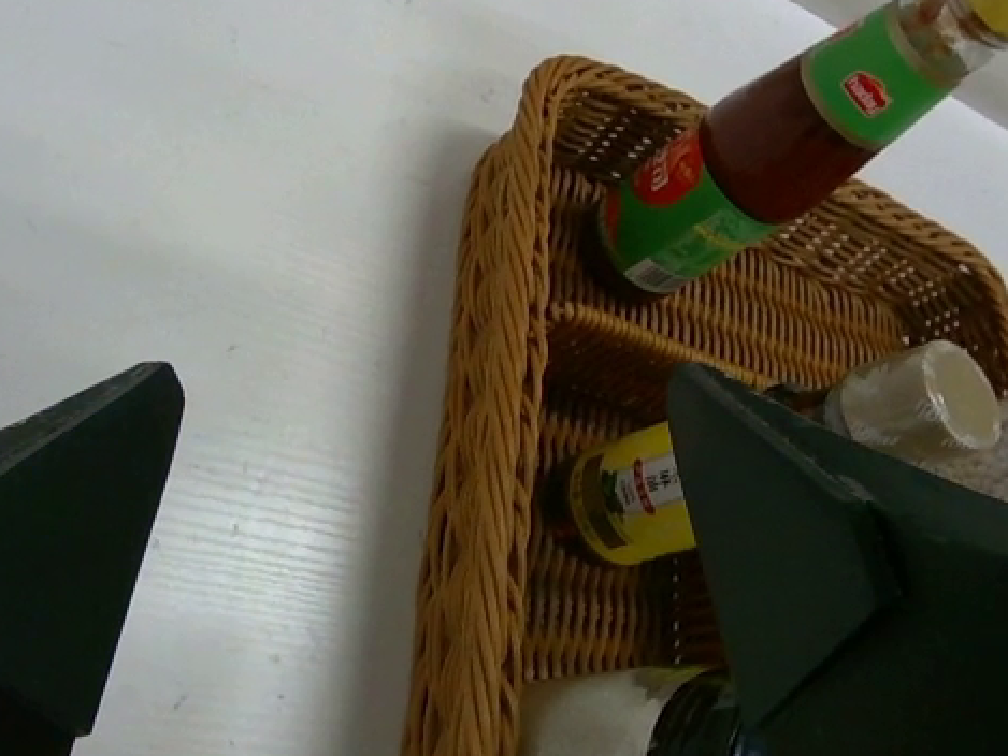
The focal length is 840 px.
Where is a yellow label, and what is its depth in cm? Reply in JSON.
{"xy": [626, 503], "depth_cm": 27.3}
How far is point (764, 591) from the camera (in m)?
0.10
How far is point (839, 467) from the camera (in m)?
0.09
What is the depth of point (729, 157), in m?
0.30
